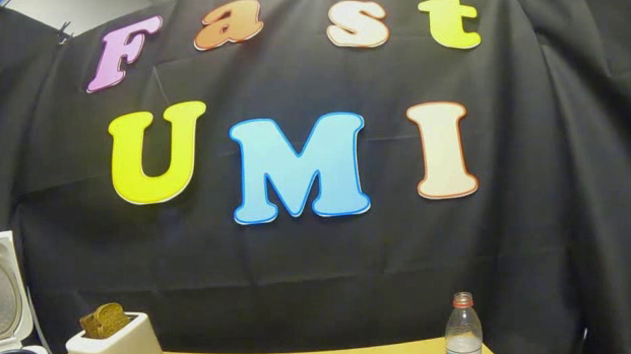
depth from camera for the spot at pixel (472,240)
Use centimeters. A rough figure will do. 75 cm.
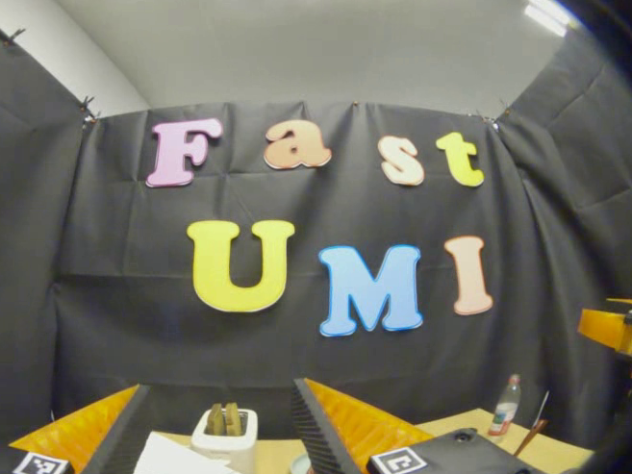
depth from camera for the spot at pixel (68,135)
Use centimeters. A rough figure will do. 94 cm.
